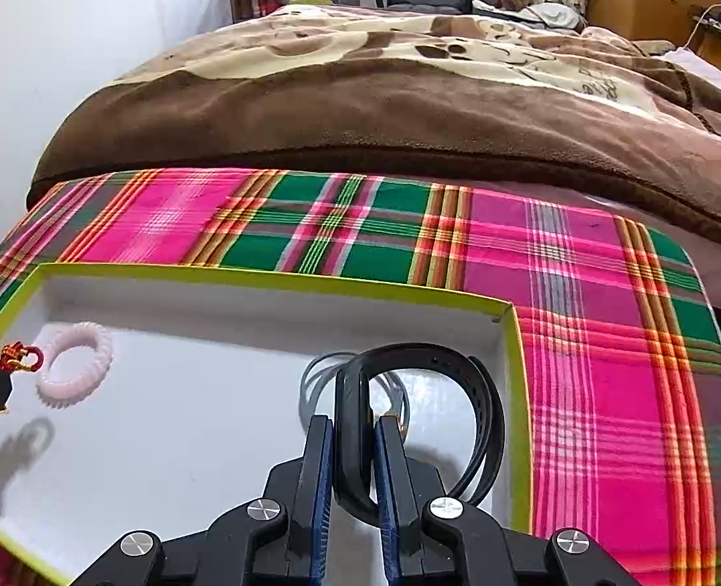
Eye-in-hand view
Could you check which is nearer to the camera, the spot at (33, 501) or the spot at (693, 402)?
Should be the spot at (33, 501).
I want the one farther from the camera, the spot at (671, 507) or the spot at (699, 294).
Probably the spot at (699, 294).
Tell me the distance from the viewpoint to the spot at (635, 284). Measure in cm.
About 22 centimetres.
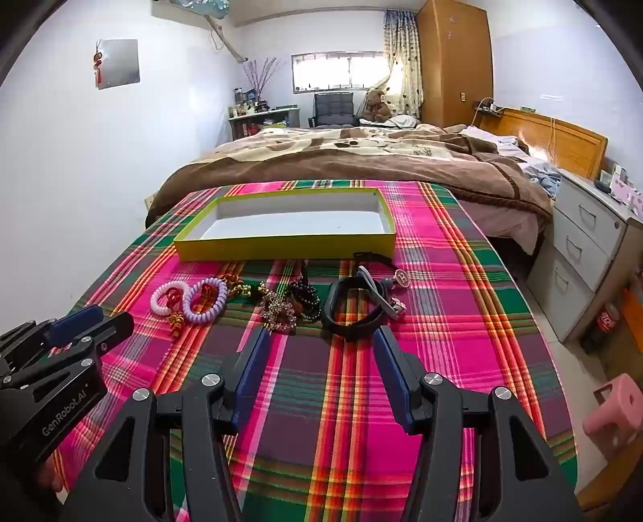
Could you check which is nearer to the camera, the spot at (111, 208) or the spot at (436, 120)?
Should be the spot at (111, 208).
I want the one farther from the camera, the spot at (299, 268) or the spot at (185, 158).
Probably the spot at (185, 158).
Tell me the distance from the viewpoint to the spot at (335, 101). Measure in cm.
About 237 centimetres.
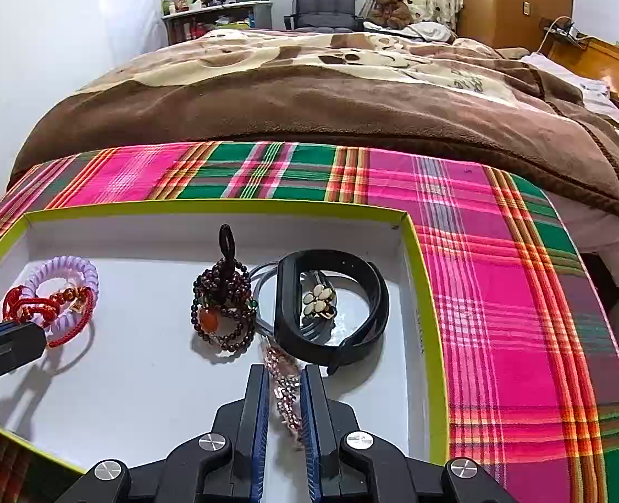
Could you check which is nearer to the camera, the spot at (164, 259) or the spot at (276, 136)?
Should be the spot at (164, 259).
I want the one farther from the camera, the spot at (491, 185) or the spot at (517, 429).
Probably the spot at (491, 185).
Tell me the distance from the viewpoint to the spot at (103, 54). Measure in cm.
About 149 centimetres.
